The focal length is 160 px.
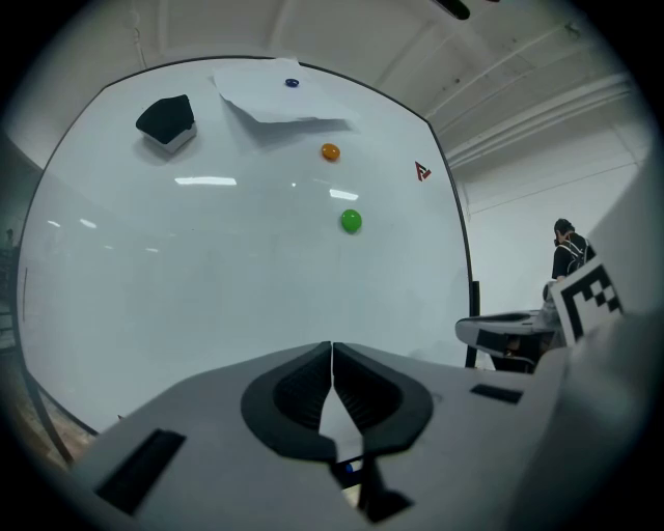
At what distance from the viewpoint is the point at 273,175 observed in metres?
0.182

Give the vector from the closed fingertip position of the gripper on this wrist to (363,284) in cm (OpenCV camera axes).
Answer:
(3.5, -2.8, 9.6)

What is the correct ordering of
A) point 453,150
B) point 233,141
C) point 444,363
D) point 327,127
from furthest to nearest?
point 453,150 → point 444,363 → point 327,127 → point 233,141

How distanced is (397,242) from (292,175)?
187 millimetres

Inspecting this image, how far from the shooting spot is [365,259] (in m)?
0.213

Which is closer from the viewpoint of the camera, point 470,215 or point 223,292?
point 223,292

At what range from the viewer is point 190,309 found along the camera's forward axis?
0.423 feet

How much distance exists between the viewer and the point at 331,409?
164 millimetres

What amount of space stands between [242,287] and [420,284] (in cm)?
26.6

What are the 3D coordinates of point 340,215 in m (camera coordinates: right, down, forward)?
(0.012, -0.069, 0.208)

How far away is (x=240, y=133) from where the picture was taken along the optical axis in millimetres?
170

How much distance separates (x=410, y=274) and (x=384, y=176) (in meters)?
0.178

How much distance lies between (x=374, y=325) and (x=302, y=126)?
334mm

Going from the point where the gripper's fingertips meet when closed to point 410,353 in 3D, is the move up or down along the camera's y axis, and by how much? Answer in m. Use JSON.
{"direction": "down", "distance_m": 0.091}

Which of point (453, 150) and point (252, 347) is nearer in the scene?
point (252, 347)

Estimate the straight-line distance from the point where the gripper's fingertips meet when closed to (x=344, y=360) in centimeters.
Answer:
2.2

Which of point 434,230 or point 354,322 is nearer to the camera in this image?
point 354,322

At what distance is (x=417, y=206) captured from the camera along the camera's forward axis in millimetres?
274

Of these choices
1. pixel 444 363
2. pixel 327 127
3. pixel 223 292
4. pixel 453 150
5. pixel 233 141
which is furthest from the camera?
pixel 453 150

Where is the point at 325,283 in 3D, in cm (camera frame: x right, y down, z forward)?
(-0.8, 2.2, 18.7)

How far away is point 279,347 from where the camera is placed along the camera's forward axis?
15.8 centimetres

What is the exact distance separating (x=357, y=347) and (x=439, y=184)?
0.434 metres

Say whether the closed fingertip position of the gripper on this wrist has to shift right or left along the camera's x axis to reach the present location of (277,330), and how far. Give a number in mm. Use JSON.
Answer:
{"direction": "left", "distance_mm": 68}

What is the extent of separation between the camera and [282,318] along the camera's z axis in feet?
0.539

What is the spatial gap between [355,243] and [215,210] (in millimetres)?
180

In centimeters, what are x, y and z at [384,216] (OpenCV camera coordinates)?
(8.4, -7.9, 23.7)

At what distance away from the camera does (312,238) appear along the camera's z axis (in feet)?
0.622
